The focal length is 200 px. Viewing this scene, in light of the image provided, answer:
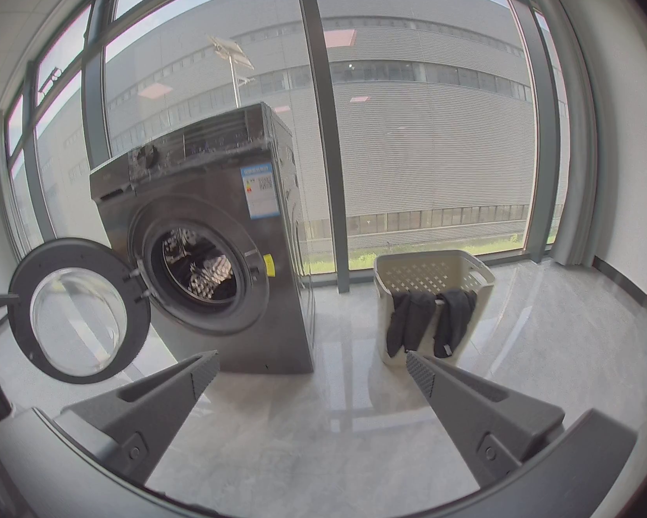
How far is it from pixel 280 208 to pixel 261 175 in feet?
0.260

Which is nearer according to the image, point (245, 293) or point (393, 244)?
point (245, 293)

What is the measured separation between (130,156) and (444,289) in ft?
3.765

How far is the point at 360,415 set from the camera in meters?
0.550

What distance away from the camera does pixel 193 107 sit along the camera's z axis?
795mm

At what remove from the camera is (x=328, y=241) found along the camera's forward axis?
3.761 ft

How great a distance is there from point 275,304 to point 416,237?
96.7 cm

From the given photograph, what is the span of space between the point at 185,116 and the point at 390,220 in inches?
50.95

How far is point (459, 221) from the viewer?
3.679 ft

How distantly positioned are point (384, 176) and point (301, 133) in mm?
479

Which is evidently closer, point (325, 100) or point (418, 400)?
point (418, 400)

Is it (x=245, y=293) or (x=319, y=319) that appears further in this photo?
(x=319, y=319)

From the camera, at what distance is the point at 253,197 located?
0.403 meters

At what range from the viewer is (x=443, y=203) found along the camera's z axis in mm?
1061

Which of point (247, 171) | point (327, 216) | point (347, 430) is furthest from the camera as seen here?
point (327, 216)

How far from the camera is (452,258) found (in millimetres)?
725

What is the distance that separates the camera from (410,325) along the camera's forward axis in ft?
1.642

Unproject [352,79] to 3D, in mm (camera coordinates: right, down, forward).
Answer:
(153, -836, 749)

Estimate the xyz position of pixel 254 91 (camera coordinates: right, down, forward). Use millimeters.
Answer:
(-333, -836, 791)

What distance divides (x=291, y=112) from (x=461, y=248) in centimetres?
128.9

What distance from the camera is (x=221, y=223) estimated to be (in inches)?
16.97

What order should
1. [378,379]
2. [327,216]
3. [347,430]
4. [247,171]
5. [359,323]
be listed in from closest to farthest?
[247,171]
[347,430]
[378,379]
[359,323]
[327,216]

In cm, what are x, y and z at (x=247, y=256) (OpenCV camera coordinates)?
(-18.5, -0.6, 47.4)
